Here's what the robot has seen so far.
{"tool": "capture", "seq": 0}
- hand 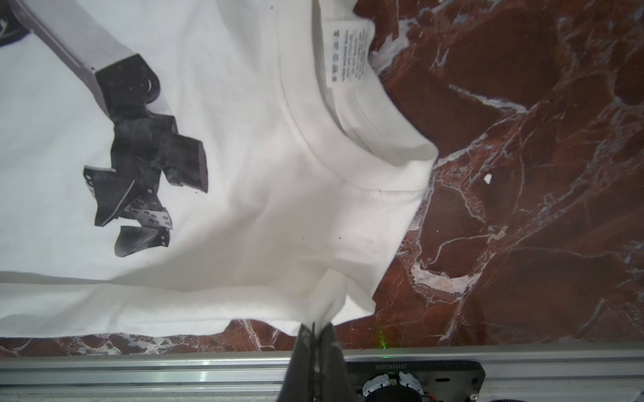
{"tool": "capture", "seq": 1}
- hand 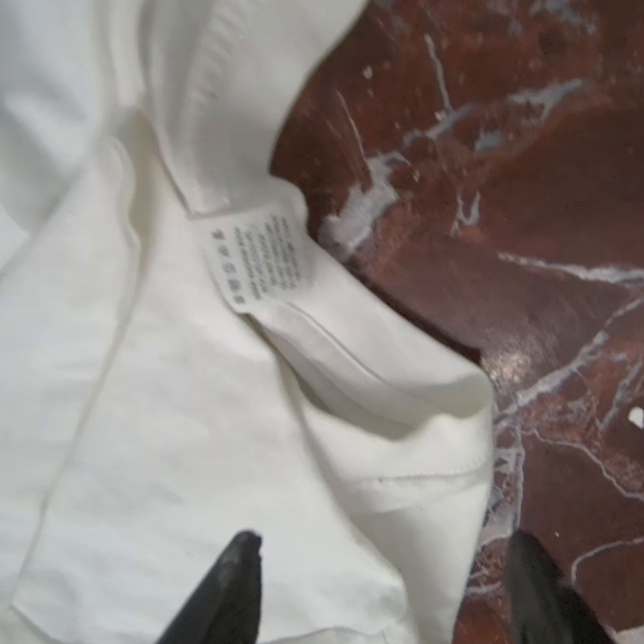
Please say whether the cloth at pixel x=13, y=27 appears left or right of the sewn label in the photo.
Left.
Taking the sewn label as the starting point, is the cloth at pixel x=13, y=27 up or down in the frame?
Up.
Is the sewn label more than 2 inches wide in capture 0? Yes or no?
No.
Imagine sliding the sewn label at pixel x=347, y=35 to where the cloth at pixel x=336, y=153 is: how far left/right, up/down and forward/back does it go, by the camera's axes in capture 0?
Left by 0.1 inches; down by 1.9 inches; forward by 1.6 inches.
